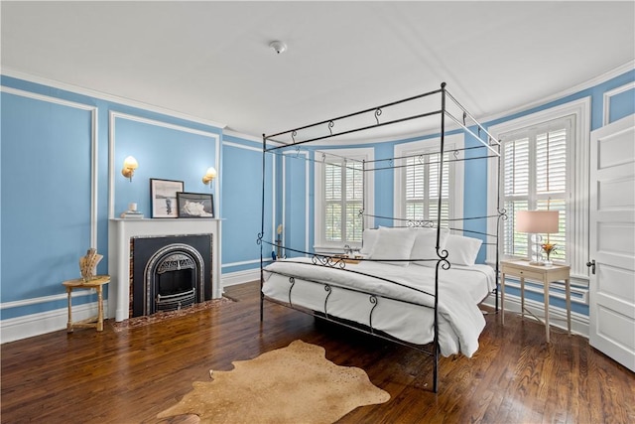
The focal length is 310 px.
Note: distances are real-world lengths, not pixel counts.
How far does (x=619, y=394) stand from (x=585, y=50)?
275cm

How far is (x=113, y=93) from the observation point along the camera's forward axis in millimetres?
3689

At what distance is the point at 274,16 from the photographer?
2209 millimetres

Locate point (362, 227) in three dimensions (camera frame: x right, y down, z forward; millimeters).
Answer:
(846, 298, 5730)

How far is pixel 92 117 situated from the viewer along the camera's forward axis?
3615 mm

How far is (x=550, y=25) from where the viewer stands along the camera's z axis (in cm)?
228

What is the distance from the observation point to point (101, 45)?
2596 millimetres

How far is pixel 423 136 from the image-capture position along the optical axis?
5.23 m

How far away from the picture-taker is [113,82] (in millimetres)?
3361

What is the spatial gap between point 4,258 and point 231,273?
2.91 m

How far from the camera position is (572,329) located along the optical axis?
3.38 meters

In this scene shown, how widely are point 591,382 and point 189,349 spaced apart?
3.38m

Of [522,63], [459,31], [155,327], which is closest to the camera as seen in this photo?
[459,31]

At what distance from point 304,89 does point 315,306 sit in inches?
95.0

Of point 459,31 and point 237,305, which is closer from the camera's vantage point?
point 459,31

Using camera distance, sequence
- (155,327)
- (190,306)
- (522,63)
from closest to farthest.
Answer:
1. (522,63)
2. (155,327)
3. (190,306)

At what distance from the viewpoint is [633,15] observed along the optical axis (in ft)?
7.14

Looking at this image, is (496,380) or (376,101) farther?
(376,101)

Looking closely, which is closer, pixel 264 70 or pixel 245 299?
pixel 264 70

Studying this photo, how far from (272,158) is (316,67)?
3295mm

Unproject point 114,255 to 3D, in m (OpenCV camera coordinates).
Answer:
(-2.46, 0.53, 3.70)

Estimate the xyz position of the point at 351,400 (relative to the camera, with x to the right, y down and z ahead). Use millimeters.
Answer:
(236, 1302, 2111)

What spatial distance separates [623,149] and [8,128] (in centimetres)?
578
